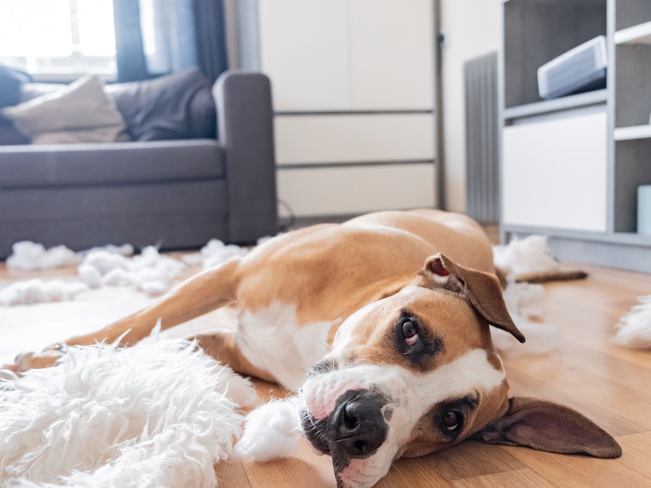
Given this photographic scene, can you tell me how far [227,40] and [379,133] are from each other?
1.66 m

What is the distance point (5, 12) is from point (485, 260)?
5.13 m

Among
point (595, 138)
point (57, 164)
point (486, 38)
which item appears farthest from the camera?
point (486, 38)

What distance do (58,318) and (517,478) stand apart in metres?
1.63

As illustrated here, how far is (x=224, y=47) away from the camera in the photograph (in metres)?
5.51

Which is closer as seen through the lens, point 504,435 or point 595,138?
point 504,435

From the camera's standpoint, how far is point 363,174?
5184 mm

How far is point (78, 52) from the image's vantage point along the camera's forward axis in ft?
18.3

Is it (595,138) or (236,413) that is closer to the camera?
(236,413)

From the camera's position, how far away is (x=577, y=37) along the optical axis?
3.41 m

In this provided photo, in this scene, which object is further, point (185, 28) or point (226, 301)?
point (185, 28)

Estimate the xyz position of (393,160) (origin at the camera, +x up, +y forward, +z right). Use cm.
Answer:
(69, 526, 56)

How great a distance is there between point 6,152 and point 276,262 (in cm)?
287

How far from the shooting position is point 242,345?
4.54 feet

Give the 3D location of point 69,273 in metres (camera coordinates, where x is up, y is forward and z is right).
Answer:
(-0.15, 3.14, -1.26)

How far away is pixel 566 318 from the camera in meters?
1.92

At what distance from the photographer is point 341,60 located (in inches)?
200

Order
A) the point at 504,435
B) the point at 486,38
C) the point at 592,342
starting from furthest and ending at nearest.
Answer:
the point at 486,38 > the point at 592,342 > the point at 504,435

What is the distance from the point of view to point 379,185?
5.22 m

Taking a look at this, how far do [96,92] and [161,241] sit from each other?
1358 mm

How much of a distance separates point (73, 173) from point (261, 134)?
1117 millimetres

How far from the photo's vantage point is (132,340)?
4.53ft

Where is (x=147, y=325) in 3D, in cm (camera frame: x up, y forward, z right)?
(-18, 140, -39)
